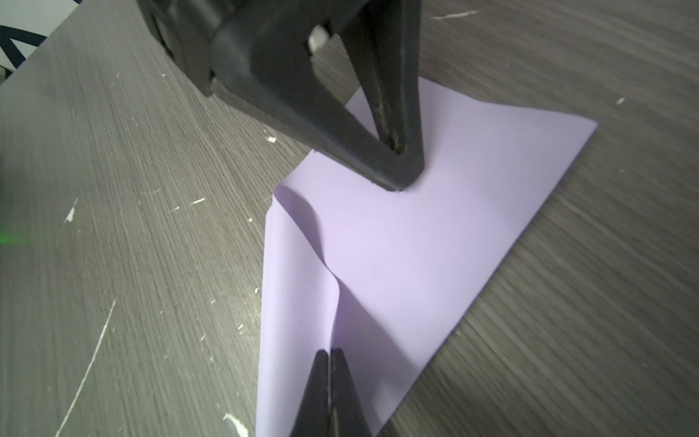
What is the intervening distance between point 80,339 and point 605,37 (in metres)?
0.305

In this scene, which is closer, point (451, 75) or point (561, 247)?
point (561, 247)

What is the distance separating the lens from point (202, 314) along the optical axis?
12.6 centimetres

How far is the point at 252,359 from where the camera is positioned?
0.110 metres

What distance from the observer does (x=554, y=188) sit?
0.092 meters

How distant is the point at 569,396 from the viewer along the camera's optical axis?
7.5 centimetres

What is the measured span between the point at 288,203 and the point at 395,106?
6.6 cm

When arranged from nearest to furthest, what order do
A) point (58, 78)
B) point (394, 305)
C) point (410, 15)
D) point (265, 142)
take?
point (410, 15), point (394, 305), point (265, 142), point (58, 78)

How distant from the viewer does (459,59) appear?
0.396 feet

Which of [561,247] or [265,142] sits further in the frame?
[265,142]

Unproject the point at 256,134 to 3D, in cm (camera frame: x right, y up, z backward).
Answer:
(-4.8, 5.0, -15.0)

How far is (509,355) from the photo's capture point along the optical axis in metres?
0.083

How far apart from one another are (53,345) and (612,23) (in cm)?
33.5

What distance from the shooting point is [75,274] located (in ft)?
0.549

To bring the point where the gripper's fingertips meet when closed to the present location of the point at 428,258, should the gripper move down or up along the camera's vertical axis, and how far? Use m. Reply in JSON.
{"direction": "up", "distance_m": 0.036}

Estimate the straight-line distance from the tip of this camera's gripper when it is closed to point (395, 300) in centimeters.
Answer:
3.3

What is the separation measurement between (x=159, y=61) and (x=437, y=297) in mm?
277

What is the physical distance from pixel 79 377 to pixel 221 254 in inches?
4.27

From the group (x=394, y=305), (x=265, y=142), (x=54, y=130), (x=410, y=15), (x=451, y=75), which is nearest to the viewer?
(x=410, y=15)

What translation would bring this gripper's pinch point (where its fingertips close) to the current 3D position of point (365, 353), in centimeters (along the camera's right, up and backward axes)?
(1.3, 0.2, -0.1)

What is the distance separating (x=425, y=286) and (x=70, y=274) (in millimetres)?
231

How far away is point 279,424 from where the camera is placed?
9.8 centimetres

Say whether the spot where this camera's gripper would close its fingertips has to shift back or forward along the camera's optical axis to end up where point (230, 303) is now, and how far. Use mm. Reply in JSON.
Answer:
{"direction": "forward", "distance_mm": 28}

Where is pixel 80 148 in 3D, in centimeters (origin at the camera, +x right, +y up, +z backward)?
(-22.4, 6.0, -21.5)

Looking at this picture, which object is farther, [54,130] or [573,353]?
[54,130]

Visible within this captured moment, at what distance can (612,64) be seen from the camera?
0.322 ft

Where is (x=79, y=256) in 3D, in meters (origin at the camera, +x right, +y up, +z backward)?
(-0.179, -0.023, -0.171)
